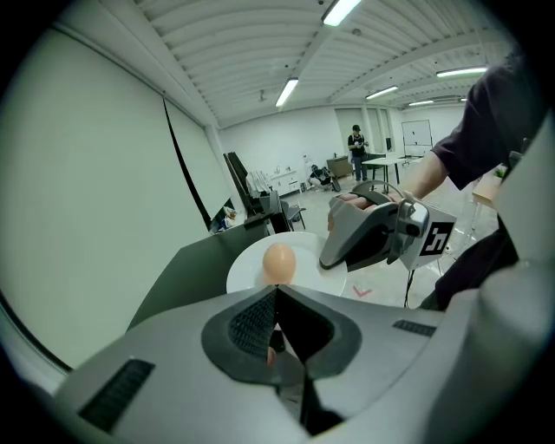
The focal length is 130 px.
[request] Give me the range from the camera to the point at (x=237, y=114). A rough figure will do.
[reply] 323 cm
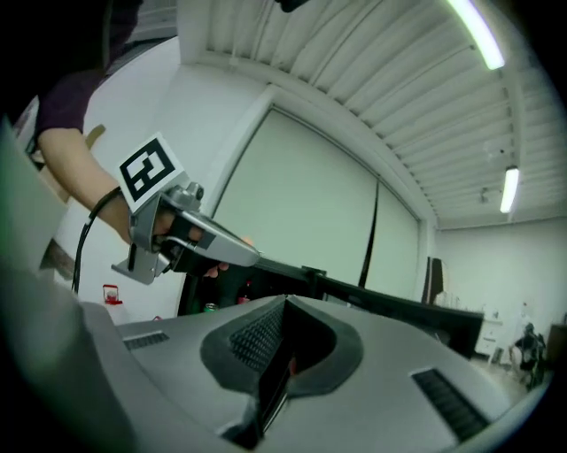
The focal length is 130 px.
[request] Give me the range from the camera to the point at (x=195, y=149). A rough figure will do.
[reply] 76 cm
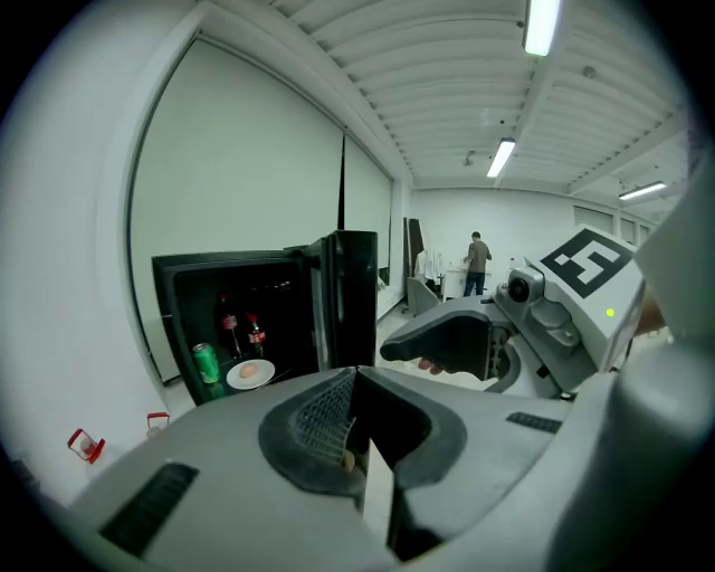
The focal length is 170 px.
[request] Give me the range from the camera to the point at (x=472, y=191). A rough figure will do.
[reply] 324 cm
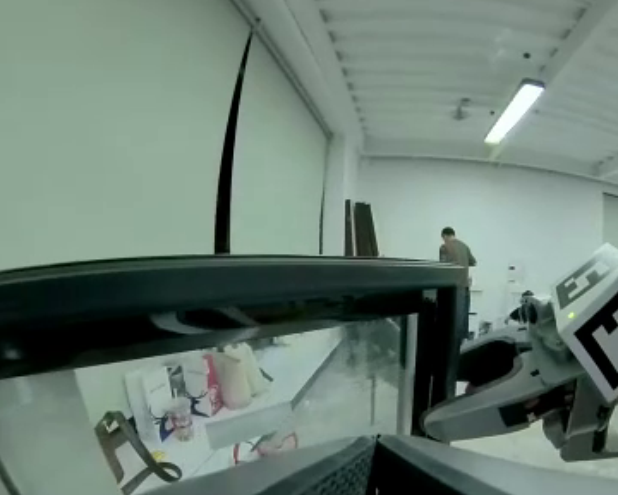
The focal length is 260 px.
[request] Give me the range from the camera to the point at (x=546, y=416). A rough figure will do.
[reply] 11 cm
